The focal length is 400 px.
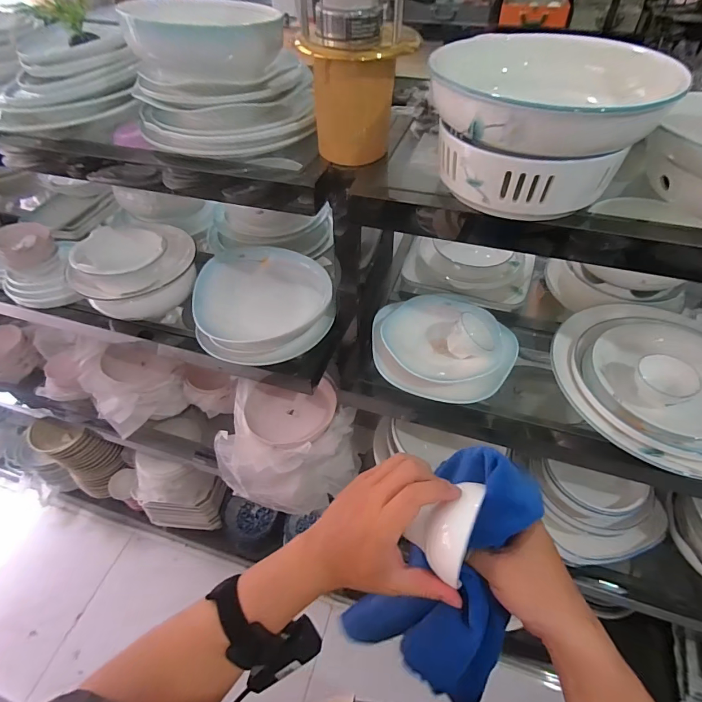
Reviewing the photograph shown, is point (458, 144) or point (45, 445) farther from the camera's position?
point (45, 445)

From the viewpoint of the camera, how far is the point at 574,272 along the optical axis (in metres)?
0.928

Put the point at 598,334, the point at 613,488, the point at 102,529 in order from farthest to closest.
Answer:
the point at 102,529 > the point at 613,488 > the point at 598,334

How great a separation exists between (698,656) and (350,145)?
164.5cm

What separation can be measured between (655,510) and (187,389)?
1.147 m

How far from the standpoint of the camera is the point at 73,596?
149.4cm

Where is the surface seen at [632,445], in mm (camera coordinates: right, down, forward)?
(429, 144, 599)

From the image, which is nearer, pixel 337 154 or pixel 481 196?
pixel 481 196

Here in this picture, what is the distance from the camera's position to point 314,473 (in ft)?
2.904

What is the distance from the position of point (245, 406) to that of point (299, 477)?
0.656 feet

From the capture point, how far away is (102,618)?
148.0 centimetres

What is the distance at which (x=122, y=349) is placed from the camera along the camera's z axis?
3.694ft

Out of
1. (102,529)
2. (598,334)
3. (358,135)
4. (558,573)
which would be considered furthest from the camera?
(102,529)

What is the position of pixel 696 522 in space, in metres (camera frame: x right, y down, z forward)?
(0.725, 0.360, 0.821)

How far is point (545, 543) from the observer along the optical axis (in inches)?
13.21

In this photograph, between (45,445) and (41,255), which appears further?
(45,445)

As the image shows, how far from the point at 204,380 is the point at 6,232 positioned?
556mm

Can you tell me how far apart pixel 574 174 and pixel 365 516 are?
45.6 cm

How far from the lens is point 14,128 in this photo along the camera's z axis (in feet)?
2.343

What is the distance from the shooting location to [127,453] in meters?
1.442

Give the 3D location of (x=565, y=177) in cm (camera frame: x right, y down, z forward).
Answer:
(25.6, -20.6, 47.9)

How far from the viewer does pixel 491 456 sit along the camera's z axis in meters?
0.355

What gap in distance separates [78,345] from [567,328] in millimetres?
1258
